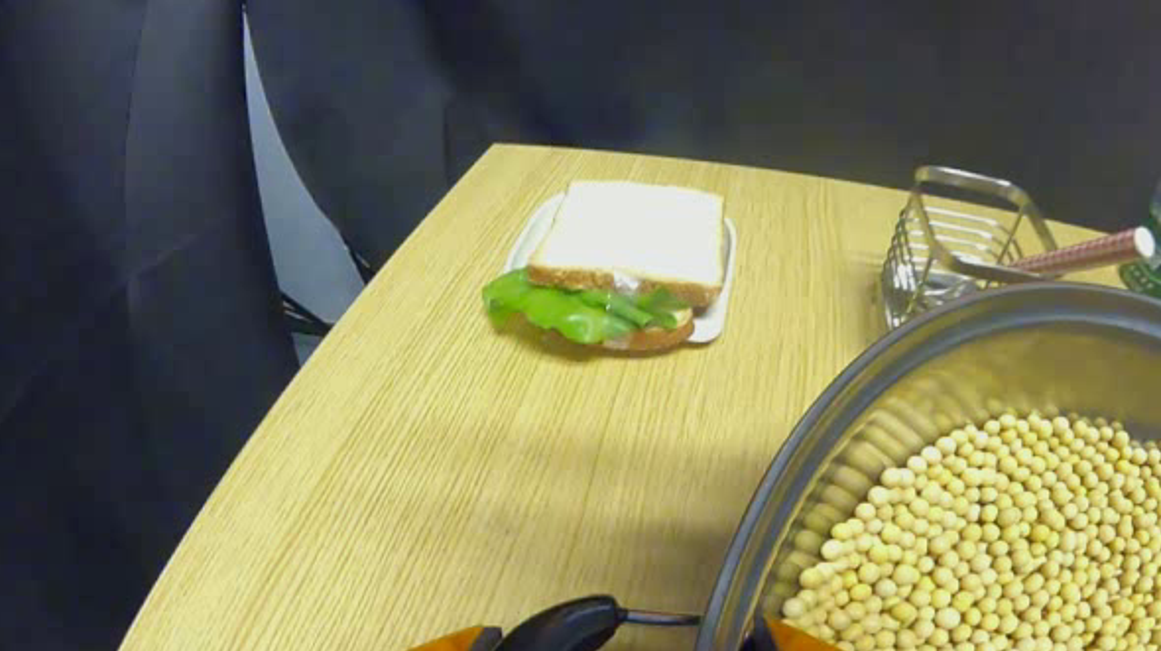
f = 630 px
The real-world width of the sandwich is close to 92 millimetres.
